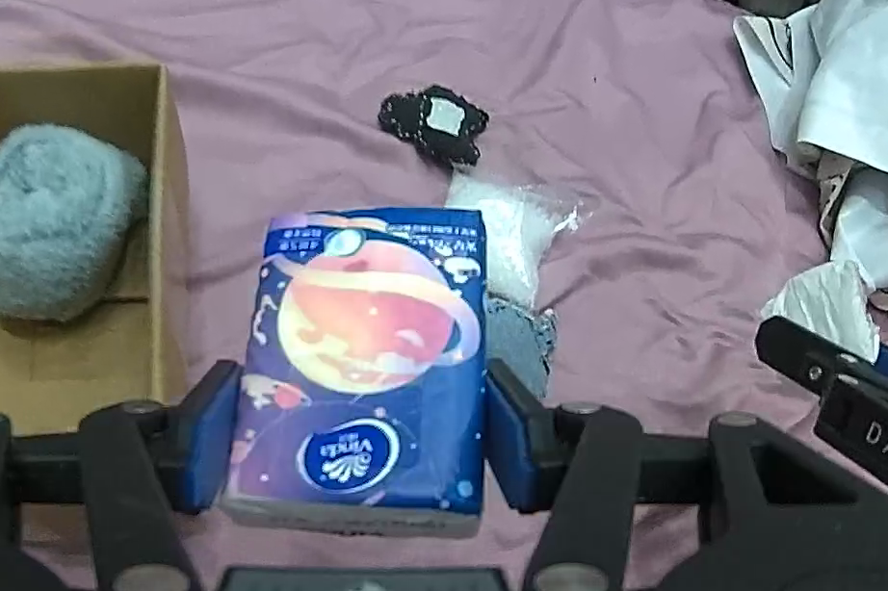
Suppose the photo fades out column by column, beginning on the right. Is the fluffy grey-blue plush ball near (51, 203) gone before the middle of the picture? No.
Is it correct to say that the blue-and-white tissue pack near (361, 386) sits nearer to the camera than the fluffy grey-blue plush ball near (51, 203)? Yes.
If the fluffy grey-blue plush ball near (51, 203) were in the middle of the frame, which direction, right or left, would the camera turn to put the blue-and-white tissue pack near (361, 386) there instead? Right.
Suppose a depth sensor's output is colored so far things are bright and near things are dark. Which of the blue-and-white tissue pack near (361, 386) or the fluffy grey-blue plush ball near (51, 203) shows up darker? The blue-and-white tissue pack.
